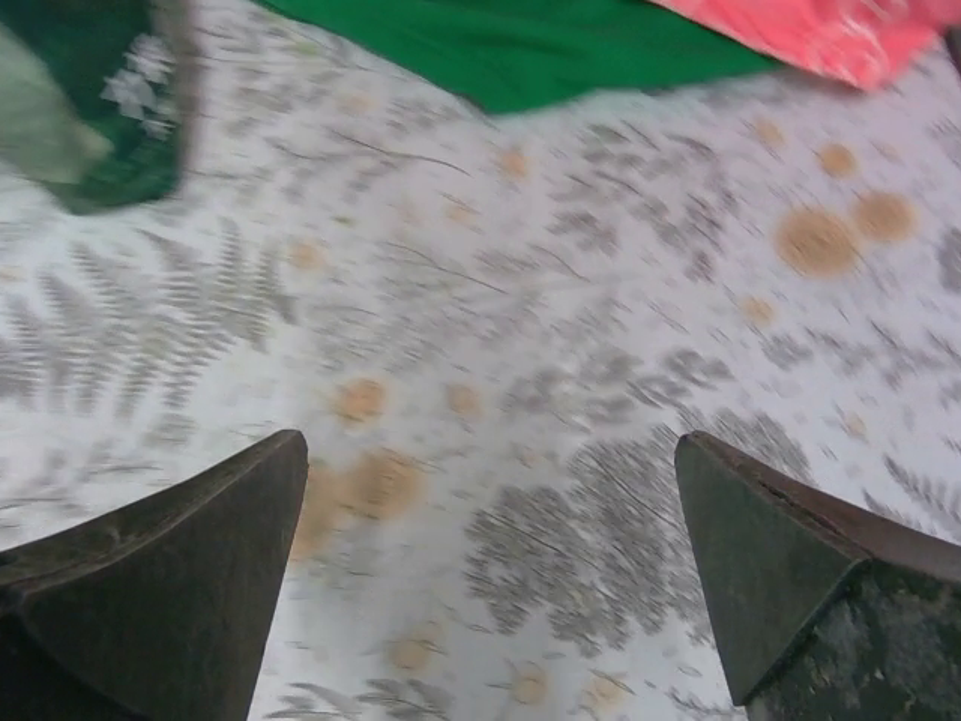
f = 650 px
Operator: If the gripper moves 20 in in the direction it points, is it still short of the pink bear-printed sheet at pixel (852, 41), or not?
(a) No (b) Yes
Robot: a
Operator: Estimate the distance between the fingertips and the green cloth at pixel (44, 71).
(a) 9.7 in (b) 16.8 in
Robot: a
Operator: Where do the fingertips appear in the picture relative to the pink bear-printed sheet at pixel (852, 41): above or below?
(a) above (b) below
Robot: b
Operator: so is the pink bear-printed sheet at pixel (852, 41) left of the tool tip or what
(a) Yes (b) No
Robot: b
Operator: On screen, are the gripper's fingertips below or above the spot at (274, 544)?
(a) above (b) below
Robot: a
